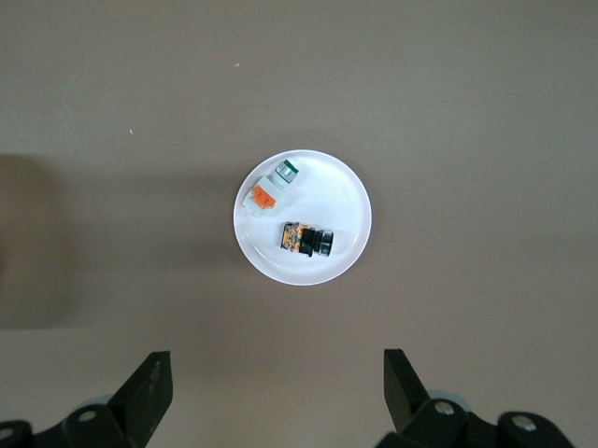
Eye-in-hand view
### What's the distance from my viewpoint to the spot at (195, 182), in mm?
around 493 millimetres

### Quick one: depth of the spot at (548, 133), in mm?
around 473 millimetres

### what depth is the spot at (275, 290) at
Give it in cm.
around 52.3 centimetres

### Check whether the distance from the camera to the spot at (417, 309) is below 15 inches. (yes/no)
no

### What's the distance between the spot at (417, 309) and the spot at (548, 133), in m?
around 0.294 metres

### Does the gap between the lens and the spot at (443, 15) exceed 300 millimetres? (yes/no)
yes

